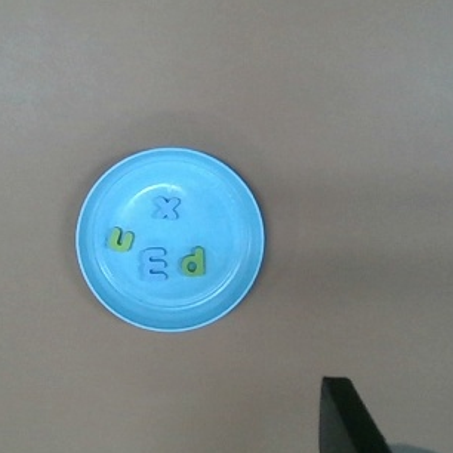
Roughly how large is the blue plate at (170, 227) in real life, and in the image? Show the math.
True size ≈ 19.9 cm
Edges: (76, 239), (262, 239)
Size in the image = 262 − 76 = 186 px
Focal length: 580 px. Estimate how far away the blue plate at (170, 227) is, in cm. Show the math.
Distance = focal length × true size / size in the image = 580 × 19.9 / 186 = 62.1 cm
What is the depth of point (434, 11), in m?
0.61
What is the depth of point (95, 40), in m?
0.61
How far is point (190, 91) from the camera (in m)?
0.62
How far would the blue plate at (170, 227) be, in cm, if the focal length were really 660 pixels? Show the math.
Distance = focal length × true size / size in the image = 660 × 19.9 / 186 = 70.6 cm
